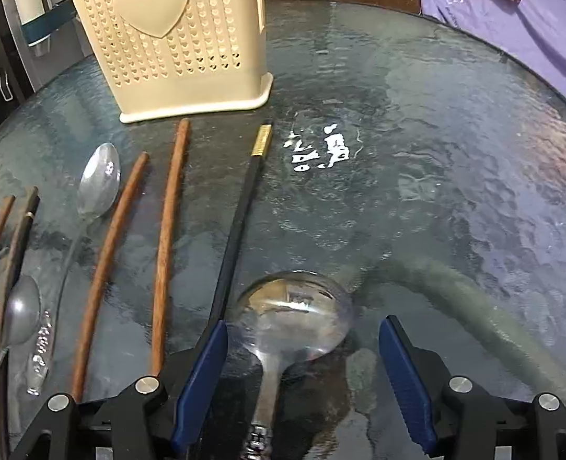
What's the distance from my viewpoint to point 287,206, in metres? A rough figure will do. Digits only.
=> 0.17
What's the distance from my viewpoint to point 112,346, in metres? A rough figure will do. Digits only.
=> 0.13
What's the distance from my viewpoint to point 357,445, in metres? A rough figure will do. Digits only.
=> 0.10
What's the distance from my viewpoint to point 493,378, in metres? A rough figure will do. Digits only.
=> 0.11
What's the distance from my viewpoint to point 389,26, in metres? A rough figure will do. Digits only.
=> 0.37
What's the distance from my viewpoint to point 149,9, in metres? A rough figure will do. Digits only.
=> 0.17
